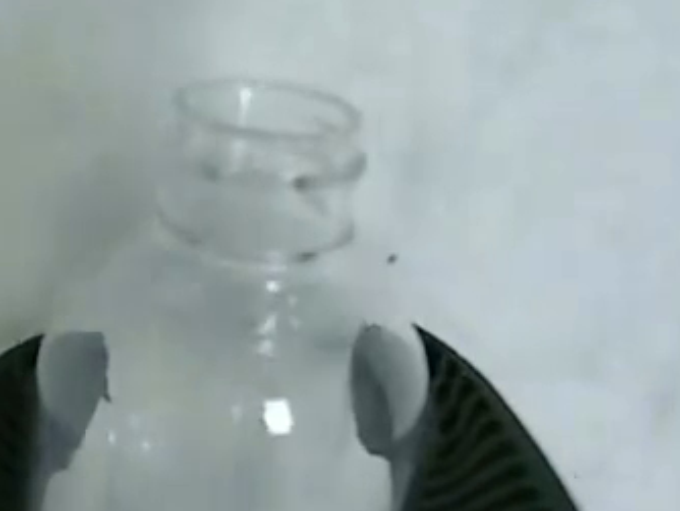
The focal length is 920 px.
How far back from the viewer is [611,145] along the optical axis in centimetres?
13.0

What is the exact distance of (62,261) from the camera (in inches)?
4.95

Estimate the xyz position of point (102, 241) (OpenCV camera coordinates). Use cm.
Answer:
(-3.3, -0.2, 12.5)

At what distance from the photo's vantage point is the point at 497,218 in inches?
5.19

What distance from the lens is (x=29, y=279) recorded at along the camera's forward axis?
126mm

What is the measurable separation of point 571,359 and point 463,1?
0.055m

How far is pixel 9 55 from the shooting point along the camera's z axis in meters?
0.116

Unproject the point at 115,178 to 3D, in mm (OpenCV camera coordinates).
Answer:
(-31, -11, 123)

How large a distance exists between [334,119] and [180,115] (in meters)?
0.021

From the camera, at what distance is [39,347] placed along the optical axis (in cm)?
12.3

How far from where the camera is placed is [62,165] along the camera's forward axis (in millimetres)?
121

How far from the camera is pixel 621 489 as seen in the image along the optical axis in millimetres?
150

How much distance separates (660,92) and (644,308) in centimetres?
3.1

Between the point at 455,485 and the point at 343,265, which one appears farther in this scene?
the point at 343,265

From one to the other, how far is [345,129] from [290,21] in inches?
0.63

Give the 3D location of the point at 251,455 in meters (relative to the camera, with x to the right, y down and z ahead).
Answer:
(-0.013, 0.029, 0.133)

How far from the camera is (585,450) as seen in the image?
147 mm

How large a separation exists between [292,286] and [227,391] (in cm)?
1.8

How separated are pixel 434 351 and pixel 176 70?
2.02 inches

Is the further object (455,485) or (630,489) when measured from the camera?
(630,489)
